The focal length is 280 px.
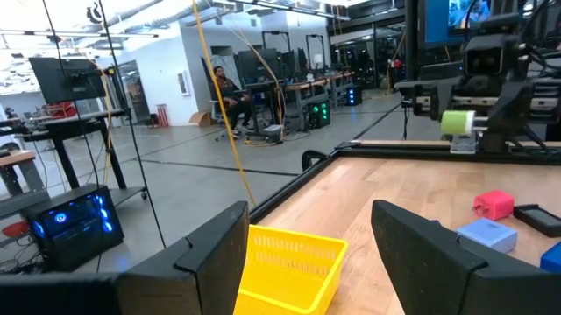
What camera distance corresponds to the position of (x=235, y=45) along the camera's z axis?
5765mm

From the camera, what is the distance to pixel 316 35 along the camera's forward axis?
564.8 cm

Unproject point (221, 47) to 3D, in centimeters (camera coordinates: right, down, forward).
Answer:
(-124.2, -228.4, 571.6)

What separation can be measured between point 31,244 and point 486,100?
2.967m

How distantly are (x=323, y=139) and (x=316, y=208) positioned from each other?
370.9 cm

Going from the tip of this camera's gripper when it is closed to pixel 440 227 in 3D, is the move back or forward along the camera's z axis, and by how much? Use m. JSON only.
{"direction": "back", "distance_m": 0.031}

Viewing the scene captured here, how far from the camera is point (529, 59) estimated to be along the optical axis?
1.348 ft

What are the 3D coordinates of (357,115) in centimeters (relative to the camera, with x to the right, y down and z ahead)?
(139.6, -85.7, 533.2)

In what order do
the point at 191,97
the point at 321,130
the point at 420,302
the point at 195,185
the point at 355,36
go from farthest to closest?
the point at 191,97 → the point at 355,36 → the point at 321,130 → the point at 195,185 → the point at 420,302

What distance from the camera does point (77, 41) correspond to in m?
5.355

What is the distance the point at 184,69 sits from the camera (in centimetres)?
615.4

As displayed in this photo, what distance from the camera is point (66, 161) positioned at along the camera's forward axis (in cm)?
251.7

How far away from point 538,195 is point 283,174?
267.5 centimetres

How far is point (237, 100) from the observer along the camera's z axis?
4630 millimetres

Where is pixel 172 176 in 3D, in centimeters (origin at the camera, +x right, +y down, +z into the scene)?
(-139.8, 19.9, 358.4)

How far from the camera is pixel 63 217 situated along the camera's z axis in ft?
6.412

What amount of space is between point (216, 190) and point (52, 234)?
4.450 feet

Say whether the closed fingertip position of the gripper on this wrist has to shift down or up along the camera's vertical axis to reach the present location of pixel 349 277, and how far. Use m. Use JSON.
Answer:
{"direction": "down", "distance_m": 0.127}

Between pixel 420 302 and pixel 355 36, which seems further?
pixel 355 36

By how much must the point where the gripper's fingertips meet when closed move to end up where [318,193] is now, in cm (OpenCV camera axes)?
(6.5, 5.1, 48.7)

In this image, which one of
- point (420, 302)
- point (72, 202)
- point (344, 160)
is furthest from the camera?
point (72, 202)

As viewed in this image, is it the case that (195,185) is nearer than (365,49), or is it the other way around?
(195,185)

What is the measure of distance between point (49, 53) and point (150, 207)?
3.862 metres

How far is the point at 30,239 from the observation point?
7.171 ft

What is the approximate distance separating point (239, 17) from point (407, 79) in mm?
5287

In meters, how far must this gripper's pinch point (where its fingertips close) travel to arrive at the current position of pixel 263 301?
0.197

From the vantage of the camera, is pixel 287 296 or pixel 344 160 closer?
pixel 287 296
